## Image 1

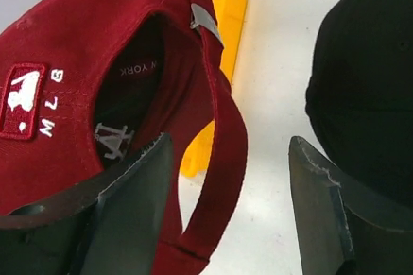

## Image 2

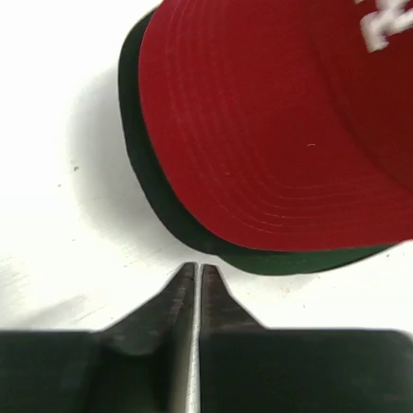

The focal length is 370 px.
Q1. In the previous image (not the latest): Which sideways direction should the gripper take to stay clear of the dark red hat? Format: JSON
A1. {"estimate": "right"}

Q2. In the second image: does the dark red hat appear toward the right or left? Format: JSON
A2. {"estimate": "right"}

